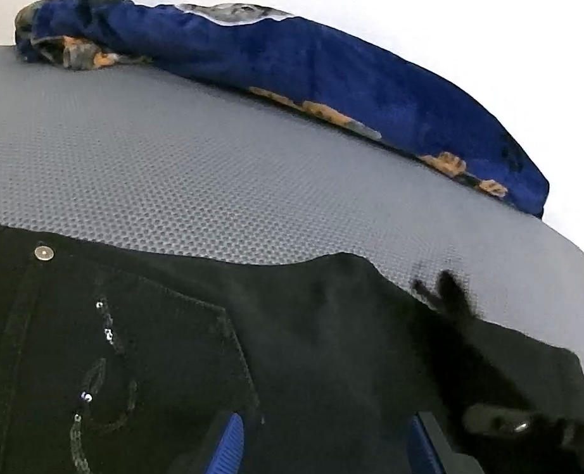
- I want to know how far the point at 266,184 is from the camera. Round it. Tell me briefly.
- Seen from the camera, the point at 266,184 lies at a depth of 13 in.
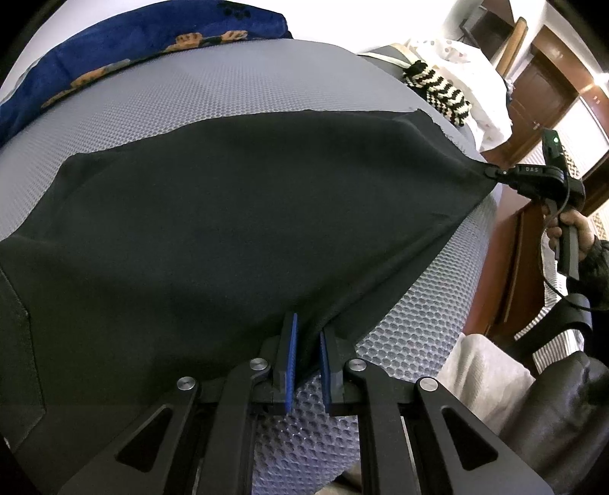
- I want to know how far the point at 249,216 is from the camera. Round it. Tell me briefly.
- Seen from the camera, the point at 249,216 lies at a depth of 6 in.
